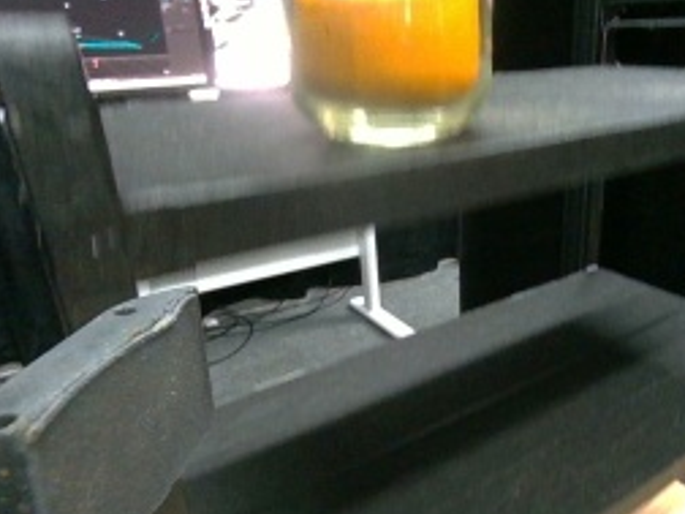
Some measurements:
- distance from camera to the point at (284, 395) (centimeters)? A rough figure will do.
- 32 centimetres
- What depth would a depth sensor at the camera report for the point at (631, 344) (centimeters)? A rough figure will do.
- 33 centimetres
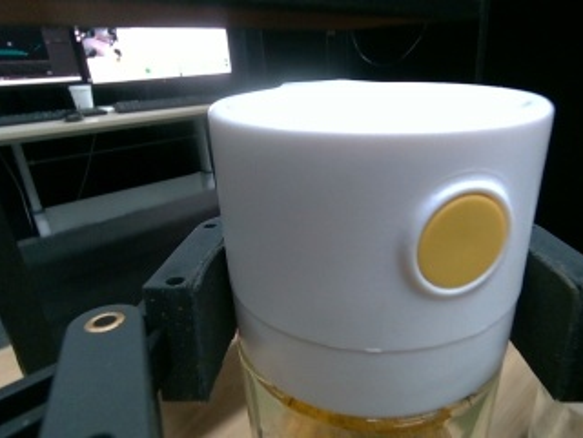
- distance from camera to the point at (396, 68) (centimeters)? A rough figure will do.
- 129 centimetres
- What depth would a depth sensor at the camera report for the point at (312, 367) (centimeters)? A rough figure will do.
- 7 centimetres
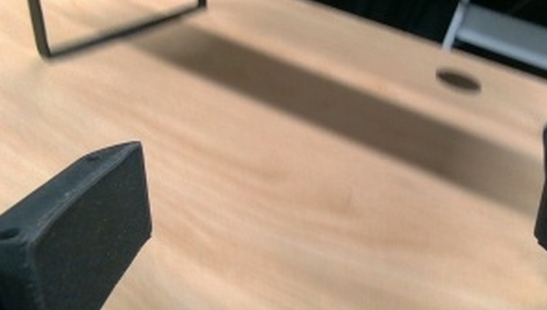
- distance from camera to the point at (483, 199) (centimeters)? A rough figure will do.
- 19 centimetres
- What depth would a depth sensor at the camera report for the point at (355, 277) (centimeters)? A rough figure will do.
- 15 centimetres
